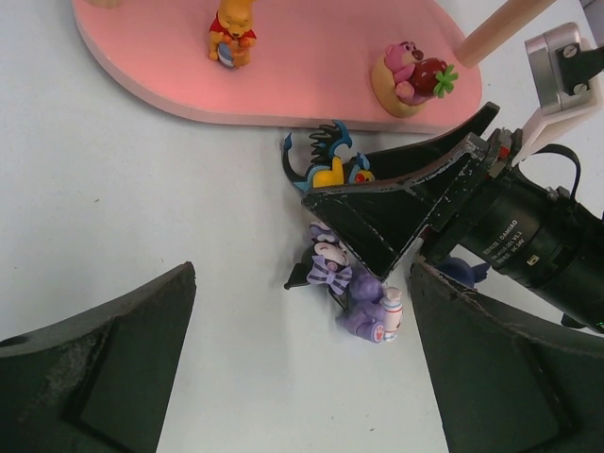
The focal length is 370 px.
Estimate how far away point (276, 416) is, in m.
0.242
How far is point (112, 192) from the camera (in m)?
0.237
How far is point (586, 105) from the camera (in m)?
0.185
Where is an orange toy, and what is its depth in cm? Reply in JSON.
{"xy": [231, 33], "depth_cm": 24.2}
